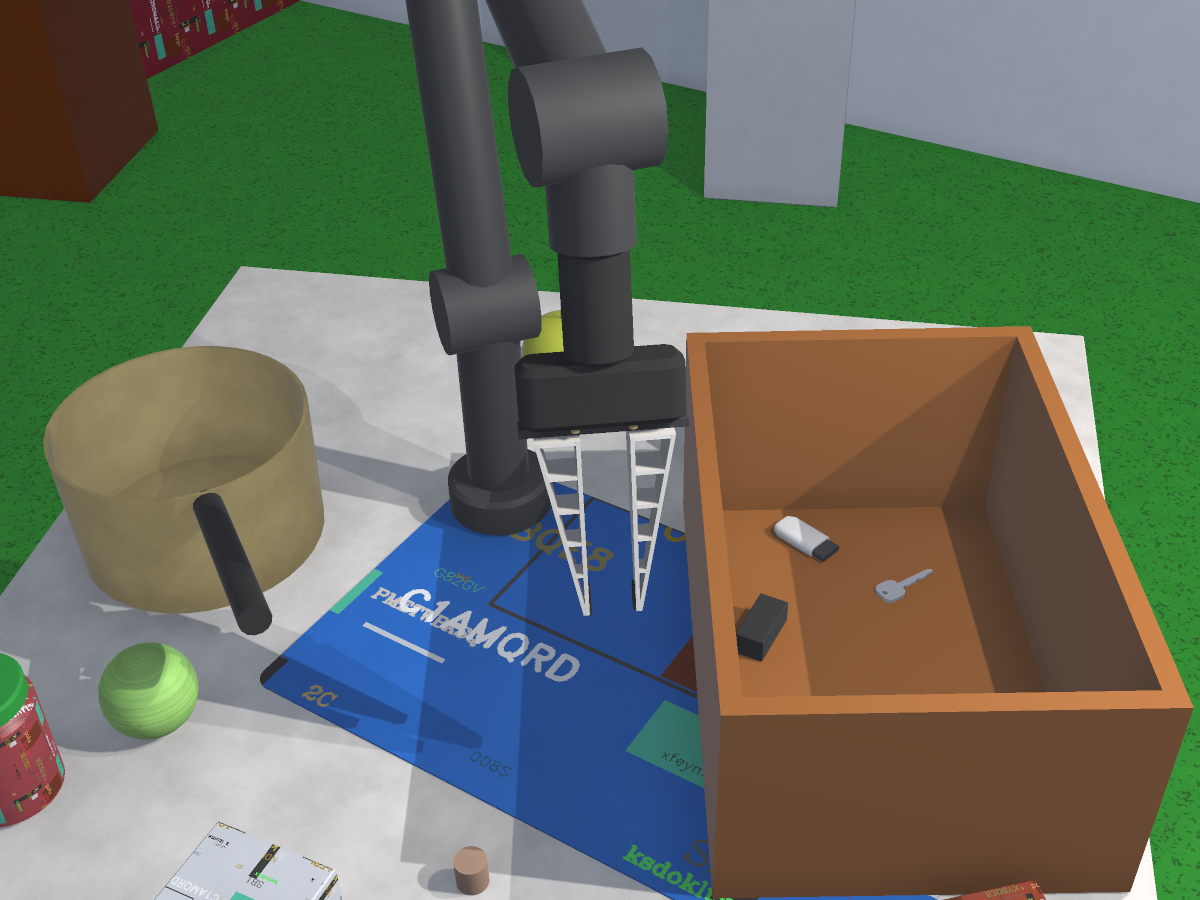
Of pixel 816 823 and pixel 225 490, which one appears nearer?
pixel 816 823

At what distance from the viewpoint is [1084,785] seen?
83.7 centimetres

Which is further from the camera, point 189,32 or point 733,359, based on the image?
point 189,32

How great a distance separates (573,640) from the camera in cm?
108.2

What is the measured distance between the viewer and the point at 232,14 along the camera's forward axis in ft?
13.197

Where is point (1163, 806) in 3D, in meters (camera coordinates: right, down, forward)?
(0.747, 0.473, 1.919)

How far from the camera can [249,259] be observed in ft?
10.115

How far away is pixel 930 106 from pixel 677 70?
67.4 cm

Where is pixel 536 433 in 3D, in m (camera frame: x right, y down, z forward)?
(-0.037, -0.010, 0.844)

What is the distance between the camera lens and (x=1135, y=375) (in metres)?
2.685

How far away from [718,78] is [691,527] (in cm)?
217.1

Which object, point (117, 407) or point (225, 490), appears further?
point (117, 407)

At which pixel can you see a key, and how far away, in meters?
(897,589), 1.109 meters

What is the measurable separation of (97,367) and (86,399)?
1.710 m

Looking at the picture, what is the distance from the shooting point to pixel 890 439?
45.07 inches

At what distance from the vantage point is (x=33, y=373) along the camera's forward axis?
108.89 inches

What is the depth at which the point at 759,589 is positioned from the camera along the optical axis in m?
1.116

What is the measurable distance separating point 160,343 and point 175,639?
1859 millimetres

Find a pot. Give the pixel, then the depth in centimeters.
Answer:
(183, 450), 125.1 centimeters
